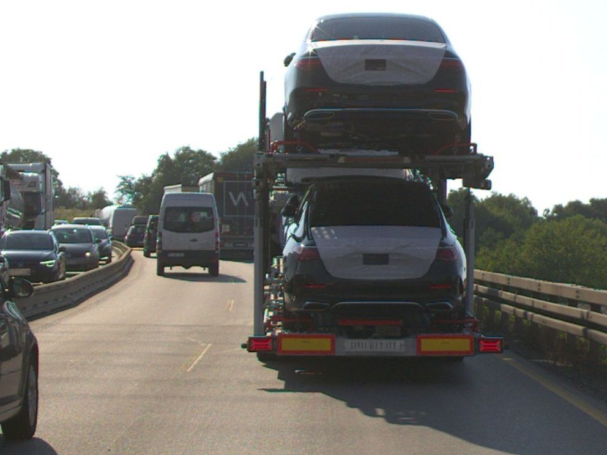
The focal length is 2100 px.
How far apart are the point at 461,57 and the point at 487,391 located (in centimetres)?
322

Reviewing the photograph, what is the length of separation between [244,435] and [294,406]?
8.35ft

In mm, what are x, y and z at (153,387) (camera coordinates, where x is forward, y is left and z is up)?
(20036, 1420, -1514)

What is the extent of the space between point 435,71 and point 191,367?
4897 mm

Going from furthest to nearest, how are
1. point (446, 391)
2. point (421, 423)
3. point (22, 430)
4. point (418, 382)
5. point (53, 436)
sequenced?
1. point (418, 382)
2. point (446, 391)
3. point (421, 423)
4. point (53, 436)
5. point (22, 430)

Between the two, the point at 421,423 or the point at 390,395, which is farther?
the point at 390,395

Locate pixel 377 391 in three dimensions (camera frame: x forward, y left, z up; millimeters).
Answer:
(19669, -690, -1534)

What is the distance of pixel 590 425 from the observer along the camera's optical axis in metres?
16.3

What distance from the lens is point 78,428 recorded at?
1584cm

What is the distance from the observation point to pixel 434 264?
20131mm

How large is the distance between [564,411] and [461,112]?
3.66m

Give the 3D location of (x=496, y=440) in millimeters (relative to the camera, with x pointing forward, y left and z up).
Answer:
(15219, -1408, -1542)

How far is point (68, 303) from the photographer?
3947cm

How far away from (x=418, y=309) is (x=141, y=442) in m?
5.74

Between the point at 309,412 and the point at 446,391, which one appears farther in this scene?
the point at 446,391

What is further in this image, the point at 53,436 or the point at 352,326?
the point at 352,326

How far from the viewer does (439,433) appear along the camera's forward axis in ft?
51.4

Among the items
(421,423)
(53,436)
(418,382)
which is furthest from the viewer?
(418,382)

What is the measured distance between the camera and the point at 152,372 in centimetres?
2196

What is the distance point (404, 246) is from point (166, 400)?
299cm

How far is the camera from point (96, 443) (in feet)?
48.2

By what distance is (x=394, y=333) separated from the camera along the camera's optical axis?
867 inches

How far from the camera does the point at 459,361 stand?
2029 centimetres
